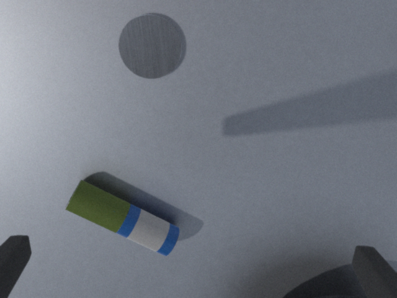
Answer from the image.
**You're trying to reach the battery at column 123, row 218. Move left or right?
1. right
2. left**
2

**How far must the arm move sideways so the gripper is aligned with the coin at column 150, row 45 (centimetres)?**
left: 1.7 centimetres

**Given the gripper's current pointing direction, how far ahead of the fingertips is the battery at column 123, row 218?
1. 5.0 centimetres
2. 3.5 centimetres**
1

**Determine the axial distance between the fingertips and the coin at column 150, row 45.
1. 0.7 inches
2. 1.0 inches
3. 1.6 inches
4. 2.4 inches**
4

